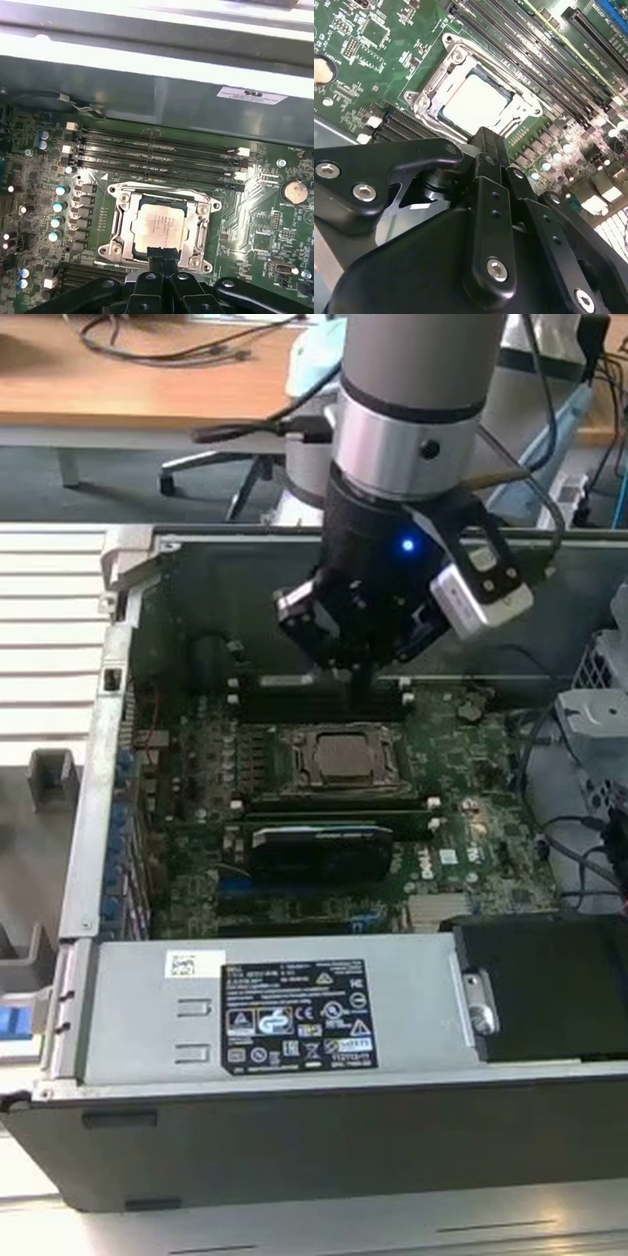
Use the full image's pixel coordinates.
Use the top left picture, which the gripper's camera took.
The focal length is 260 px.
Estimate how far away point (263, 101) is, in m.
0.14
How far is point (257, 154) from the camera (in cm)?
23.5
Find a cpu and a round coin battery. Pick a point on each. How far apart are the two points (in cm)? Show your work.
Cpu: at (160, 227), depth ~ 22.7 cm
Round coin battery: at (294, 191), depth ~ 22.7 cm
Offset in the image plane ~ 12.3 cm
Depth offset = 22.7 - 22.7 = 0.0 cm
Straight-line distance = sqrt(offset in the image plane**2 + depth offset**2) = sqrt(12.3**2 + 0.0**2) = 12.3 cm
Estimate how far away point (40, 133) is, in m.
0.23
